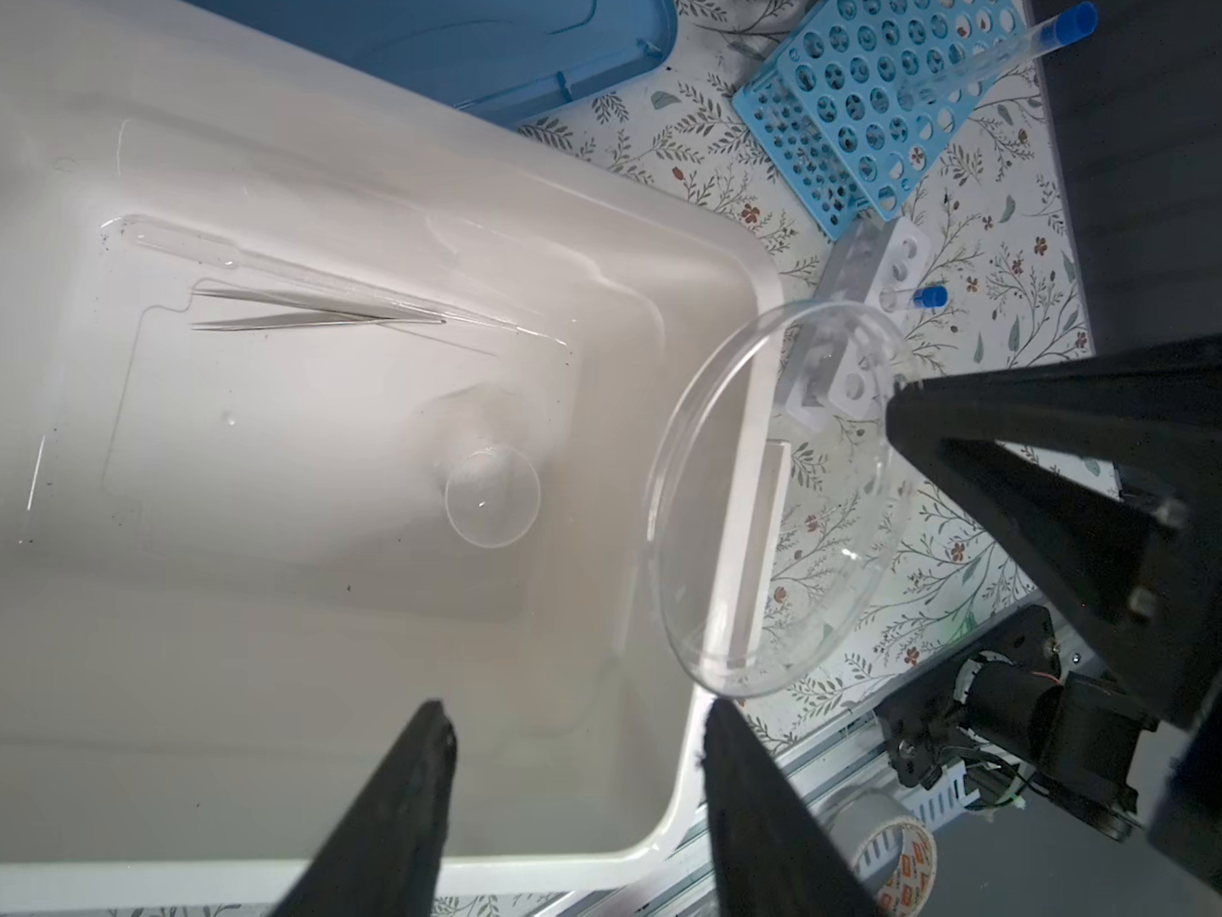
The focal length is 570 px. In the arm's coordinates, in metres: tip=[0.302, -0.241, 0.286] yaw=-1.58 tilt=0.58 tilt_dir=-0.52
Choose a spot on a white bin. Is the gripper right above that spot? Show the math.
White bin: pixel (124, 589)
Going straight down, the gripper lands at: (430, 512)
Offset right in the picture ≈ -0.158 m
Offset up in the picture ≈ -0.031 m
Picture right, in the arm's axes = (cos(yaw), sin(yaw)) = (cos(-1.58), sin(-1.58)) = (-0.009, -1.000)
Picture up, in the arm's axes = (-sin(yaw), cos(yaw)) = (1.000, -0.009)
Move = offset right × picture right + offset up × picture up = -0.158 × (-0.009, -1.000) + (-0.031) × (1.000, -0.009) = (-0.030, 0.158) m
Target = tip + move = (0.302, -0.241) + (-0.030, 0.158) = (0.272, -0.083) m
Distance to move = √((-0.030)² + 0.158²) = 0.161 m
Lined up (within 0.02 m)? 0.161 ≥ 0.02, so no
